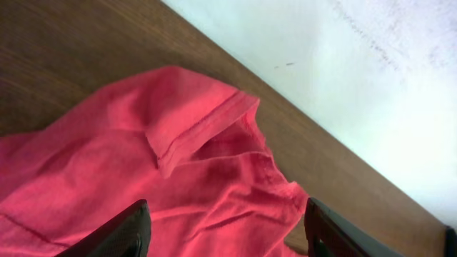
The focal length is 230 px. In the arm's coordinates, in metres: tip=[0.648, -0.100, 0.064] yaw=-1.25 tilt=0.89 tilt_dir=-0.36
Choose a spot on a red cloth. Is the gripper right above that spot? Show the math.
Red cloth: at (159, 142)
Spot straight below the gripper: (164, 197)
Gap right in the picture ≈ -0.011 m
Gap up in the picture ≈ 0.032 m
Picture right, in the arm's axes = (cos(yaw), sin(yaw)) = (cos(-1.25), sin(-1.25)) = (0.315, -0.949)
Picture up, in the arm's axes = (-sin(yaw), cos(yaw)) = (0.949, 0.315)
Move = gap right · picture right + gap up · picture up = -0.011 · (0.315, -0.949) + 0.032 · (0.949, 0.315) = (0.027, 0.021) m
New position = tip + move = (0.648, -0.100) + (0.027, 0.021) = (0.675, -0.079) m
Length of the move = √(0.027² + 0.021²) = 0.034 m
Lined up (within 0.02 m)? 0.034 ≥ 0.02, so no
